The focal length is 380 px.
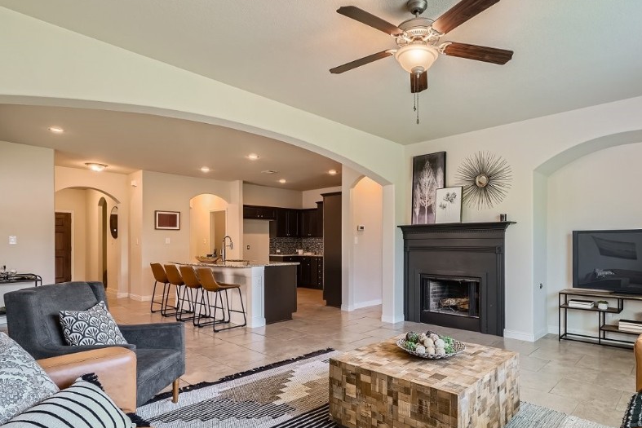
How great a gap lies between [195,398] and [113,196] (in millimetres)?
6748

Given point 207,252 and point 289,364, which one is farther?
point 207,252

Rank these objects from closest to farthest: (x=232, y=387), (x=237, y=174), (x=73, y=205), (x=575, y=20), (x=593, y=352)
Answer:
(x=575, y=20)
(x=232, y=387)
(x=593, y=352)
(x=237, y=174)
(x=73, y=205)

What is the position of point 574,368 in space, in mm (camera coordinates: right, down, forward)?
(2352, 1430, 3124)

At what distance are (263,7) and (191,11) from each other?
18.1 inches

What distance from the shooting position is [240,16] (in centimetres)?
264

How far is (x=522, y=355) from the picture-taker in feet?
11.7

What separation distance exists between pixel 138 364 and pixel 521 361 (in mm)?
3250

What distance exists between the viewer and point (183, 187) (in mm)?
8674

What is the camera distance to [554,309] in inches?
171

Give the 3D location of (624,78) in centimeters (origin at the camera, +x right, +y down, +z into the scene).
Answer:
(269, -119, 311)

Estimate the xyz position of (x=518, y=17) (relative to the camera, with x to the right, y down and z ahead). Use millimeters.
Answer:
(1285, -1262, 2394)

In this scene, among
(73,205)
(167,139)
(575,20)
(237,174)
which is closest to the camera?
(575,20)

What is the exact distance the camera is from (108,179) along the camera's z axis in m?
8.44

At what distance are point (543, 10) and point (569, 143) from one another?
216cm

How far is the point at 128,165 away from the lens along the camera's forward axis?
7.65m

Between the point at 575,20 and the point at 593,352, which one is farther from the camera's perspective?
the point at 593,352

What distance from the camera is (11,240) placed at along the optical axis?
20.5ft

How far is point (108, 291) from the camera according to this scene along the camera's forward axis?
932cm

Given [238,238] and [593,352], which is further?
[238,238]

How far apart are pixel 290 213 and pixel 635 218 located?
7.77 meters

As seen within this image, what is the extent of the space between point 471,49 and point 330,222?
5.15 m

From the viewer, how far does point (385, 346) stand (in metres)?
2.47
